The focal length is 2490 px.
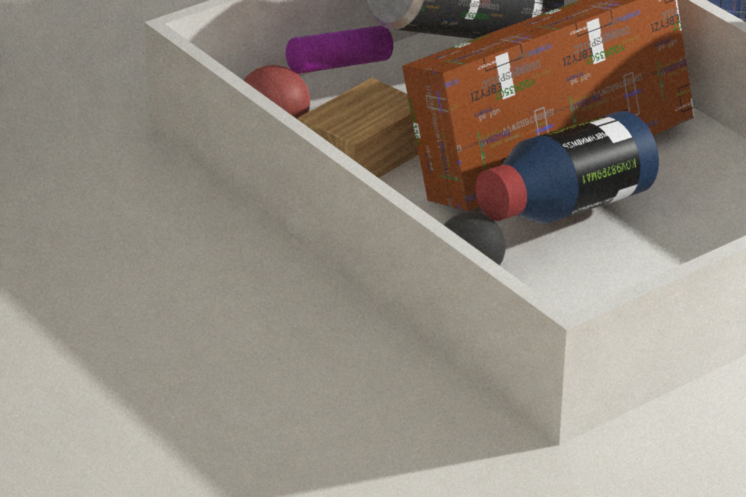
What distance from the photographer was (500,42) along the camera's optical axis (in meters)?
1.48

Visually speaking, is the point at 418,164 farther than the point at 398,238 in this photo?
Yes

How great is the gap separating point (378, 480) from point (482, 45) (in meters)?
0.32

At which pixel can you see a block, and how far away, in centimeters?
[367, 126], 150.2 centimeters

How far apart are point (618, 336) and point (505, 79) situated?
0.23 m

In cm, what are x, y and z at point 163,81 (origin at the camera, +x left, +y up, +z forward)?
(12.9, 10.4, 153.7)

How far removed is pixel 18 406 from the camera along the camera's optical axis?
1.33 meters

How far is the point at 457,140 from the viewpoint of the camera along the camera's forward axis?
1451 millimetres

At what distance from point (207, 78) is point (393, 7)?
0.425 feet

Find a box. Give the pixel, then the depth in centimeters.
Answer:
[543, 86], 148.2 centimeters

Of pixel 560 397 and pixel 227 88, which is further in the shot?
pixel 227 88

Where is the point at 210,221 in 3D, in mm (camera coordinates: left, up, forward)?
(97, 16, 1483)

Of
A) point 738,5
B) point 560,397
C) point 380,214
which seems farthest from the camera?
point 738,5

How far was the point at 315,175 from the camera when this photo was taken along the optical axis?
142.3 centimetres

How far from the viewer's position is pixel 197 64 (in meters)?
1.49

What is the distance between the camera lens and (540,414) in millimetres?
1313

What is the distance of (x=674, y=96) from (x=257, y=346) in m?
0.33

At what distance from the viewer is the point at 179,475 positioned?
1.28m

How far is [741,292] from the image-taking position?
134.5 centimetres
